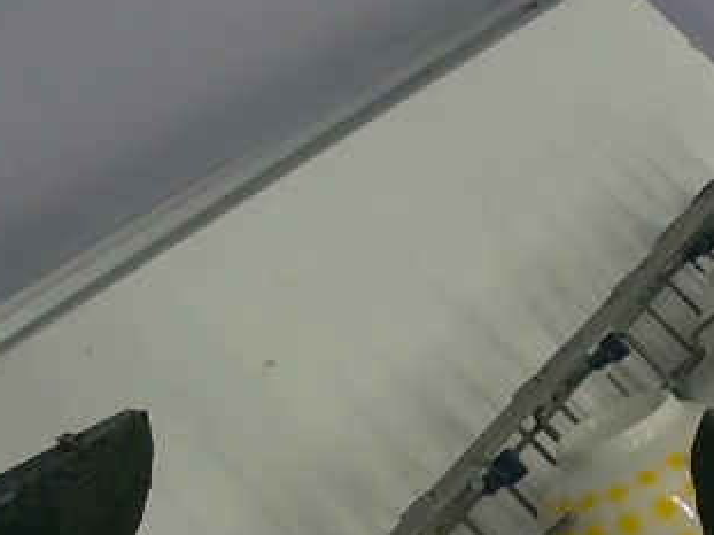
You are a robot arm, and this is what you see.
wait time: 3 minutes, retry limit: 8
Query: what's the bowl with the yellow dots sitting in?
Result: the dotted bowl is sitting in a wire rack.
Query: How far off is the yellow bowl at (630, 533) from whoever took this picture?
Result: about 31.6 cm
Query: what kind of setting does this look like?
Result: it looks like a dish-drying spot in front of a plain whitish panel.
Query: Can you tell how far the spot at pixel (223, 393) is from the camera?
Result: about 44.6 cm
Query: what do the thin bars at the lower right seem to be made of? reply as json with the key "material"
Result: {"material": "metal"}
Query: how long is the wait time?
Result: the wait time is 3 minutes.
